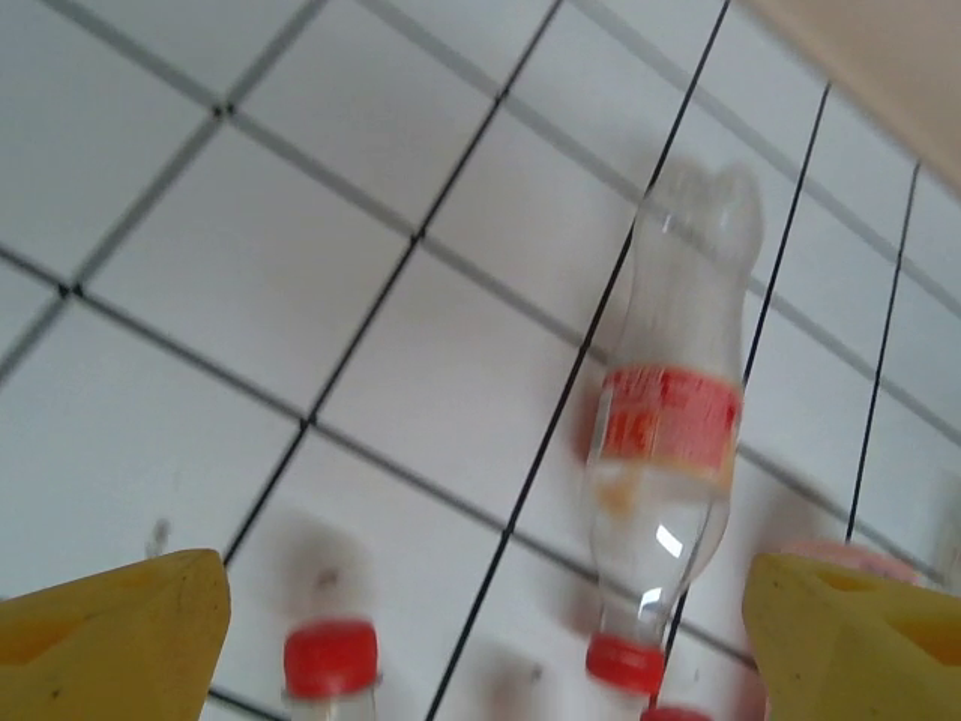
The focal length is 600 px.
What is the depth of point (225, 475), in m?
0.226
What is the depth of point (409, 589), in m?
0.242
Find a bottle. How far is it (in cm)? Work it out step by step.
Pixel: (668, 409)
Endpoints: (596, 419), (734, 437)
Span in the image = sqrt((734 - 596)**2 + (437 - 419)**2) = 139 px
Real span ~ 5.7 cm
Distance = focal length * real span / span in the image = 600 * 5.7 / 139 = 24.6 cm
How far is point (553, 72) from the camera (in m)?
0.335
